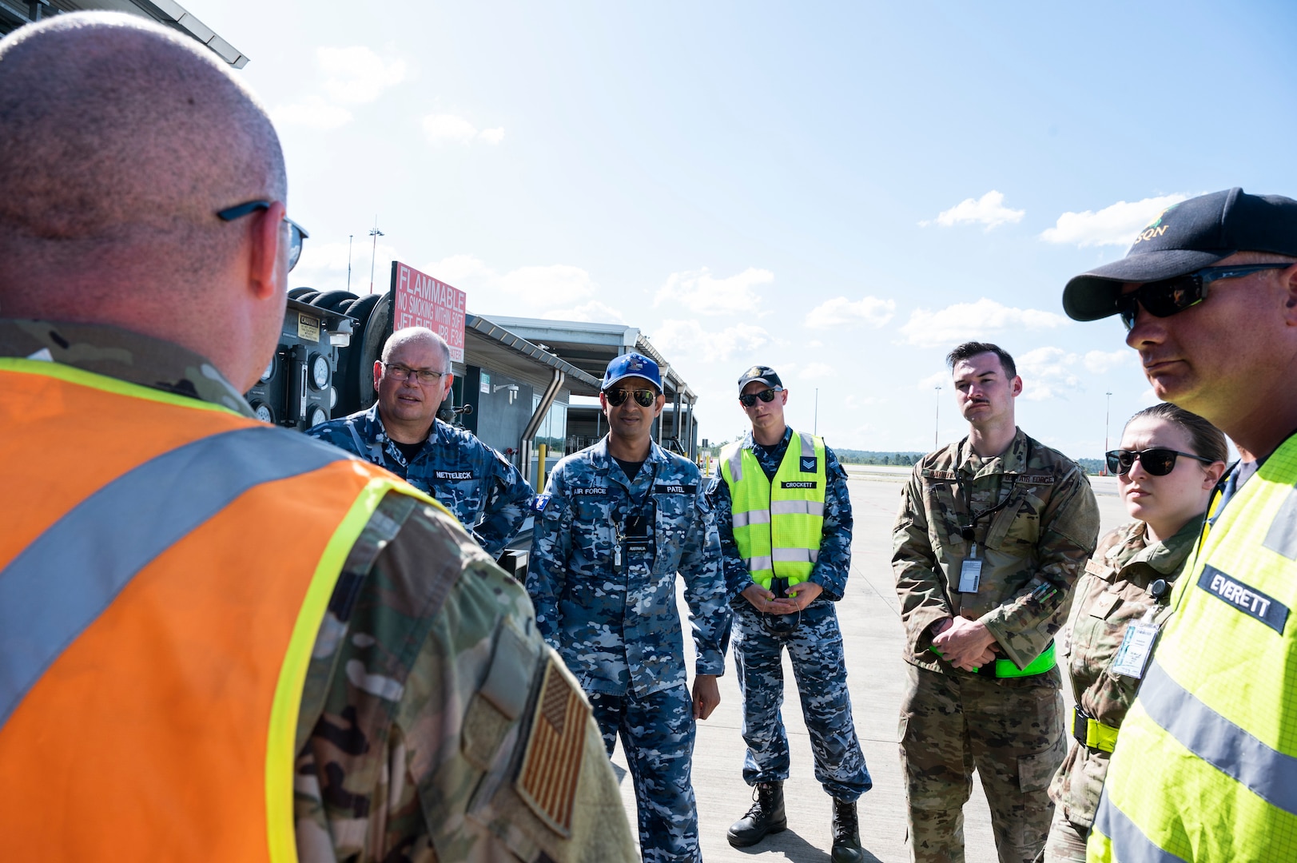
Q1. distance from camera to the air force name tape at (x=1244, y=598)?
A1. 39.2 in

